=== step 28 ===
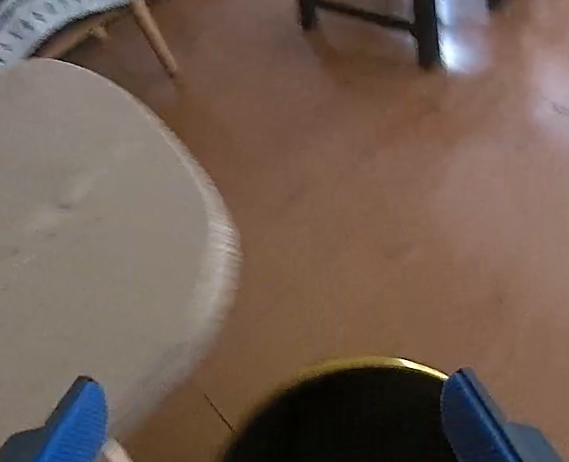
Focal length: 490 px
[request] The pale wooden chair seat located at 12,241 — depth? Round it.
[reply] Approx. 29 centimeters
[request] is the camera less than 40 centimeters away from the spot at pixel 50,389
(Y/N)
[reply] Y
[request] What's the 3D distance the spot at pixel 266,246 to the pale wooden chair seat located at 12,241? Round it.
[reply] Approx. 54 centimeters
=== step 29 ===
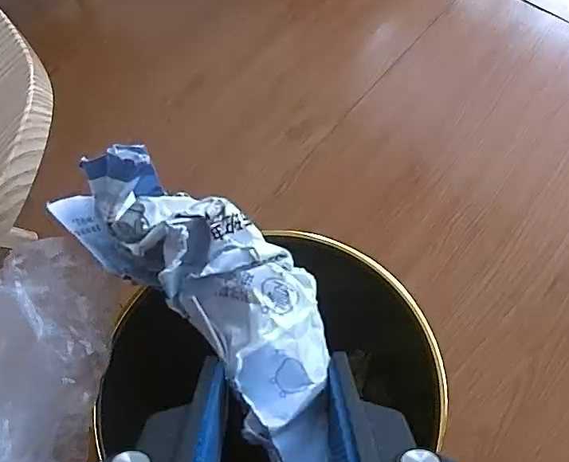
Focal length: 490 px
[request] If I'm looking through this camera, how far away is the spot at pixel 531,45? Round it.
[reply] Approx. 66 centimeters
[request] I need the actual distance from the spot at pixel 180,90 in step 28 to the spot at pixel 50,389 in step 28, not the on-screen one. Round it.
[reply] Approx. 110 centimeters
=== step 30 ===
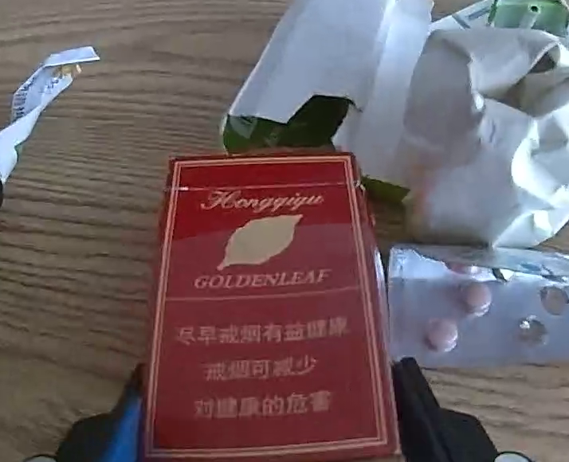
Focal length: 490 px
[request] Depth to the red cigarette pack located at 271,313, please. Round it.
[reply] Approx. 11 centimeters
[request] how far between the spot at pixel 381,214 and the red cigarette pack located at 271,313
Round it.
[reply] Approx. 6 centimeters
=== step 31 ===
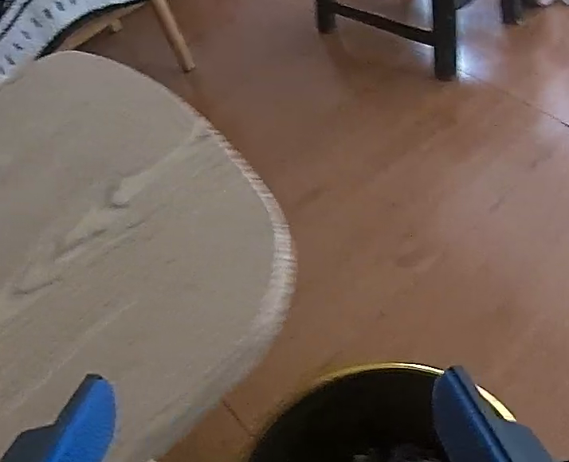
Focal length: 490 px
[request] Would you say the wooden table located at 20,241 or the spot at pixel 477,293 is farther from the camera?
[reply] The spot at pixel 477,293
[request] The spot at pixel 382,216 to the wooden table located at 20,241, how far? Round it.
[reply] Approx. 61 centimeters
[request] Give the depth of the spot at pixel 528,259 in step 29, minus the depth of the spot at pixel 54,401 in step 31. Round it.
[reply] 31 centimeters
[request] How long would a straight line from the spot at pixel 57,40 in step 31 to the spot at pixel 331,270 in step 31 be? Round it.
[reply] Approx. 76 centimeters
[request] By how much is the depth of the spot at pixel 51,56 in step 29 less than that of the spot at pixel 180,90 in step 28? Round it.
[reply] 26 centimeters
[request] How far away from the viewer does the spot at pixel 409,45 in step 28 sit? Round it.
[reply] Approx. 105 centimeters
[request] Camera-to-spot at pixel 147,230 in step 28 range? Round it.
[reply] Approx. 26 centimeters
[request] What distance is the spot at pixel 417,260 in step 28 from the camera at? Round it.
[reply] Approx. 71 centimeters
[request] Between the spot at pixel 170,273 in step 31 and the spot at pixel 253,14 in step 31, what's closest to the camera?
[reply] The spot at pixel 170,273 in step 31
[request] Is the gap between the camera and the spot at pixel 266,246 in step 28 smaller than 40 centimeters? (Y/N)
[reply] N
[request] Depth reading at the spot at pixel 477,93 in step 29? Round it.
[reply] Approx. 65 centimeters
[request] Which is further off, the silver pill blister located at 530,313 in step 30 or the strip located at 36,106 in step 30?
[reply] The strip
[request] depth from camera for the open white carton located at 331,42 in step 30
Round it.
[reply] Approx. 16 centimeters
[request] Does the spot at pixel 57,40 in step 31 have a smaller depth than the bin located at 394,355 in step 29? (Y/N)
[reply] N
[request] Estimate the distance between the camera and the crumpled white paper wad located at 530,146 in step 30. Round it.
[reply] Approx. 10 centimeters
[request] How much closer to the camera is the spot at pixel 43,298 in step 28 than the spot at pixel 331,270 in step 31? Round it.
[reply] 52 centimeters
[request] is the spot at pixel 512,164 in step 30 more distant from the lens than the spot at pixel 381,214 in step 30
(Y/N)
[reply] N
